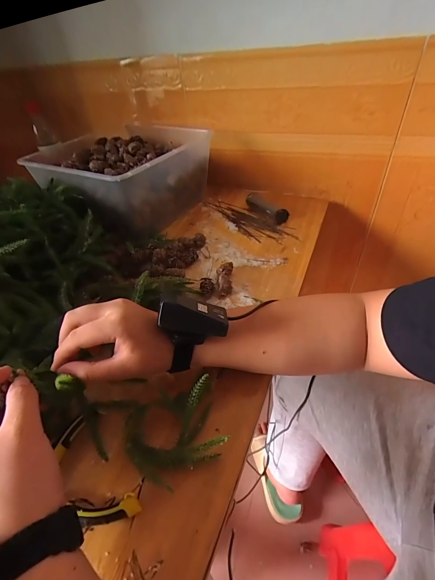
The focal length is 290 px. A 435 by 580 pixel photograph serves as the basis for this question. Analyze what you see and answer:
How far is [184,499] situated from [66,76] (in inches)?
37.10

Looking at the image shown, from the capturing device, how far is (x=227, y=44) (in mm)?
627

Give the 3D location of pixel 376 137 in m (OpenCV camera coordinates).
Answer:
(0.319, -0.306, 0.584)

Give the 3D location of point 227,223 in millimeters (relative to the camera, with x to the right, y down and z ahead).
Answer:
(21, -142, 619)

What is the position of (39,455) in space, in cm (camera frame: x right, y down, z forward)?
(-12.8, 11.9, 20.9)

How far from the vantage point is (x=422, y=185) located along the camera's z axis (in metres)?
0.59

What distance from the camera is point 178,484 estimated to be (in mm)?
269

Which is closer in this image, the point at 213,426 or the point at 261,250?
the point at 213,426

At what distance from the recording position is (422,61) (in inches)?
18.33

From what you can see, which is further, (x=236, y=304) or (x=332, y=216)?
(x=332, y=216)

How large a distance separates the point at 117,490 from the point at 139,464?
3.3 centimetres

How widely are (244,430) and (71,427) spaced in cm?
18.0

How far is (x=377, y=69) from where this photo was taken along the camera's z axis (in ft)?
1.69

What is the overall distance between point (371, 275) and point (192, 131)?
556mm

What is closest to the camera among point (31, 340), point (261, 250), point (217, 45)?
point (31, 340)

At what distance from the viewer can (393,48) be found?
0.51 m

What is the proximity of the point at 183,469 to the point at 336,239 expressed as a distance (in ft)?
2.24

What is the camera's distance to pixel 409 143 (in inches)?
21.95

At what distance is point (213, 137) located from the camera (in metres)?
0.69

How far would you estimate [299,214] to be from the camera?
61.0 centimetres

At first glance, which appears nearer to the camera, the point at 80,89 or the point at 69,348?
the point at 69,348

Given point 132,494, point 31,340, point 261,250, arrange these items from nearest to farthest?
point 132,494, point 31,340, point 261,250

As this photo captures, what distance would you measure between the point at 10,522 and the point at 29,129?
93.3 cm
